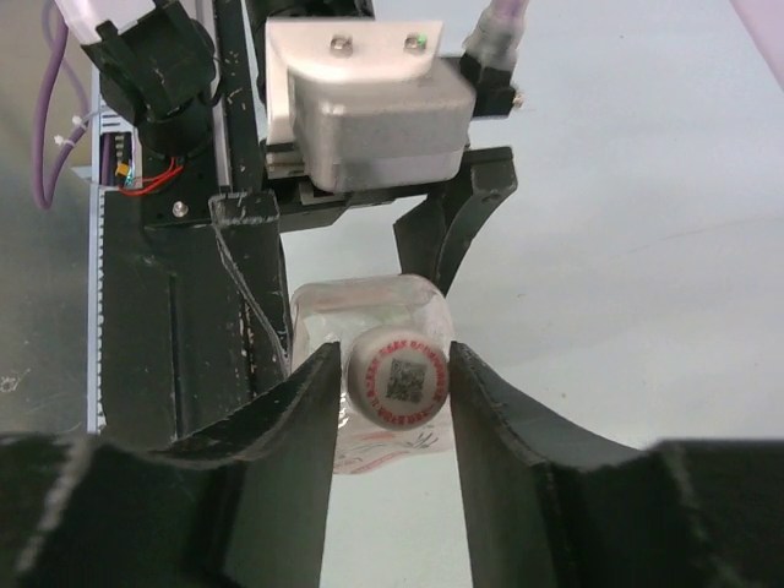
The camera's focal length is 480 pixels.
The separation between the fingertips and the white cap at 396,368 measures 0.012 m.
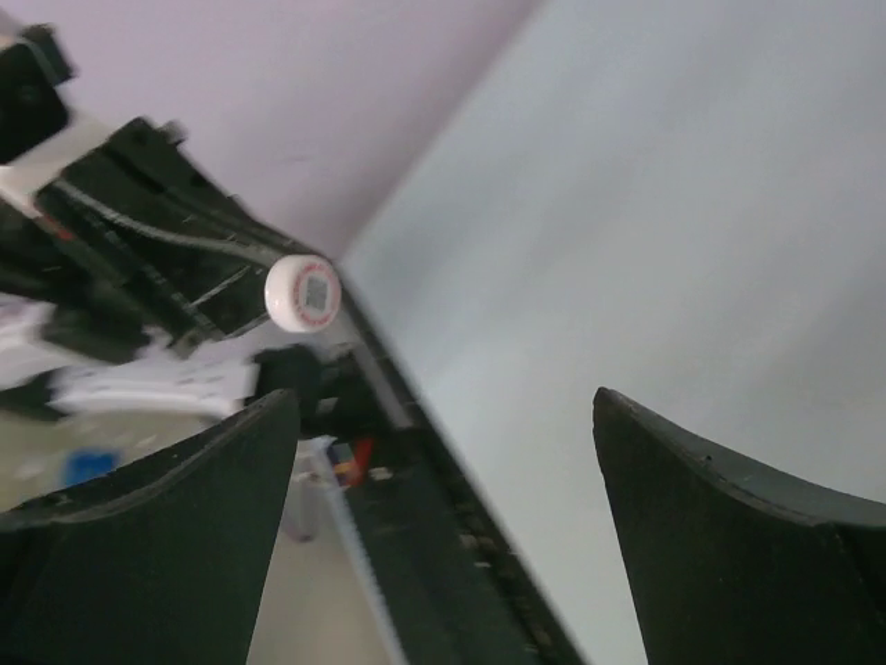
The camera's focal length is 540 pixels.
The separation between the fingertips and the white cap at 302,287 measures 0.090 m.
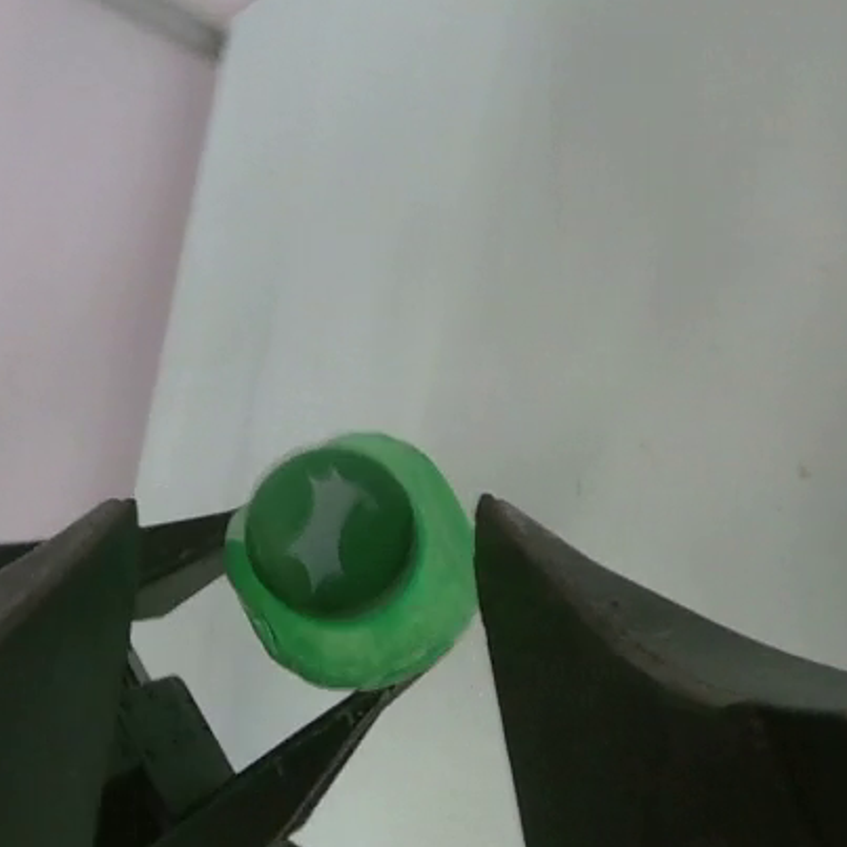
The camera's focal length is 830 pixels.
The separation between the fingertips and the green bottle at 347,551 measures 0.012 m.
